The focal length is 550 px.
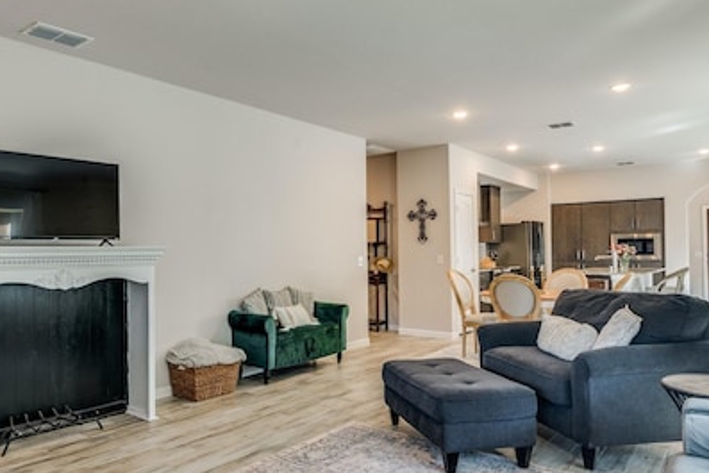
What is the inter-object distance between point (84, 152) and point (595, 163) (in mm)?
9623

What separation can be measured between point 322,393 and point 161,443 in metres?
1.71

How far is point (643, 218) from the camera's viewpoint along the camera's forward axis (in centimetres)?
1158

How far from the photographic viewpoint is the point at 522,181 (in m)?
11.3

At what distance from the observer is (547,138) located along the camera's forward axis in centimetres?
812

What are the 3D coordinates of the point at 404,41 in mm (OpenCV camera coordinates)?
(347, -1425, 4099)

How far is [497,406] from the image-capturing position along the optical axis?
3237mm

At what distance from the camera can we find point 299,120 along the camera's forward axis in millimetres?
6373

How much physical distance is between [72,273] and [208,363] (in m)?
1.45

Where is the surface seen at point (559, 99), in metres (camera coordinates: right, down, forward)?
(2.07, -1.41, 5.91)

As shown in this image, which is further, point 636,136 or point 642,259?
point 642,259

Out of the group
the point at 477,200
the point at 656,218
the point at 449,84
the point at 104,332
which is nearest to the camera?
the point at 104,332

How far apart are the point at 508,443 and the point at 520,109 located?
4122mm

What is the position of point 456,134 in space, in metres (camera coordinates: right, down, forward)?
(1.33, -1.36, 7.57)

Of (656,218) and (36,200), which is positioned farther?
(656,218)

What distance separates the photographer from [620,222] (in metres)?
11.8

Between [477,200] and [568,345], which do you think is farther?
[477,200]

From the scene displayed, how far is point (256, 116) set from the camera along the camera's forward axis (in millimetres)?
5818

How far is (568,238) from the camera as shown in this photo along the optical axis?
1232 centimetres

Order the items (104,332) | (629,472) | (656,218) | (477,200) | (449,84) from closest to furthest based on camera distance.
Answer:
(629,472) < (104,332) < (449,84) < (477,200) < (656,218)

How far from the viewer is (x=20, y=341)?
143 inches

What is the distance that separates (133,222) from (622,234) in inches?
403

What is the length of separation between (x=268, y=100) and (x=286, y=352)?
8.39 ft
